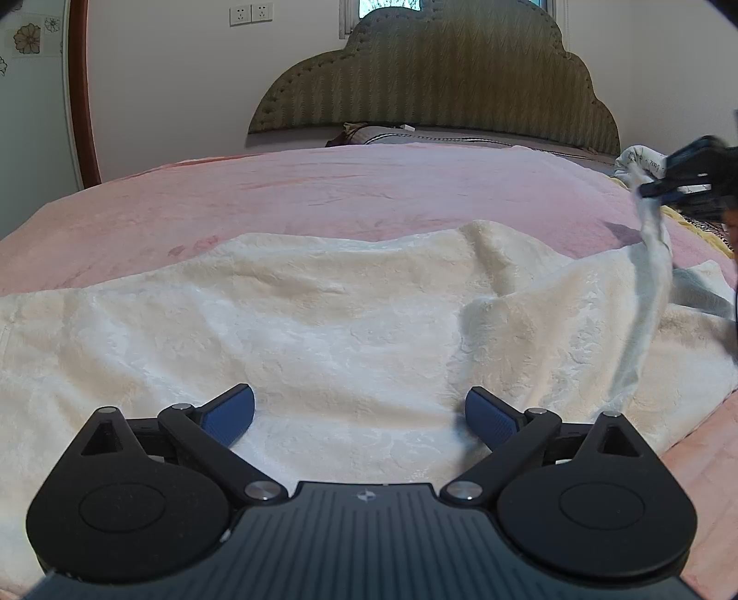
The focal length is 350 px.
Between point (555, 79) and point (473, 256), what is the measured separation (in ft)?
6.314

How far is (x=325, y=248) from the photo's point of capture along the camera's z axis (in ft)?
0.790

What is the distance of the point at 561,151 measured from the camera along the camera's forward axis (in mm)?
1509

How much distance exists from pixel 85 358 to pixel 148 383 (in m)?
0.059

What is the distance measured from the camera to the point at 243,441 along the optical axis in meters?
0.136

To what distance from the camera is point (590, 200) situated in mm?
476

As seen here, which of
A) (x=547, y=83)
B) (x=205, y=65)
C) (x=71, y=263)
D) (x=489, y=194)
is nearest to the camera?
(x=71, y=263)

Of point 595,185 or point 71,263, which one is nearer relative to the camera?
point 71,263

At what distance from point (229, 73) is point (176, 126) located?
0.325 meters

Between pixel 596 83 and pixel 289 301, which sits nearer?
pixel 289 301

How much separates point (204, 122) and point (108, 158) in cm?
50.8

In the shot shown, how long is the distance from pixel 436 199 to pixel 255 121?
47.21 inches

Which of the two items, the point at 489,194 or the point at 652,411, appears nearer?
the point at 652,411

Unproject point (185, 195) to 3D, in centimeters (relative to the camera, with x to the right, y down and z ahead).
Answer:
(-25.3, -16.8, 42.9)

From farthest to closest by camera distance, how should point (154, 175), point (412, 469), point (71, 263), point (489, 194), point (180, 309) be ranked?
point (154, 175) > point (489, 194) > point (71, 263) > point (180, 309) > point (412, 469)

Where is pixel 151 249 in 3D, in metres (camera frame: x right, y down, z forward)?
(-0.213, -0.065, 0.299)

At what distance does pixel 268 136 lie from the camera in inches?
52.30

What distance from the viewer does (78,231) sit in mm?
338

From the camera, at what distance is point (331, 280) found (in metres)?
0.226

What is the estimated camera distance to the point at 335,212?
37.0cm

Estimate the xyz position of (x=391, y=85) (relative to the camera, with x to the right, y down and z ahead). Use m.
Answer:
(0.120, -0.992, 1.275)

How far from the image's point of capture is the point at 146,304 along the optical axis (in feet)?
0.671

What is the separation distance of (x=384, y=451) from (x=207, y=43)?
64.05 inches
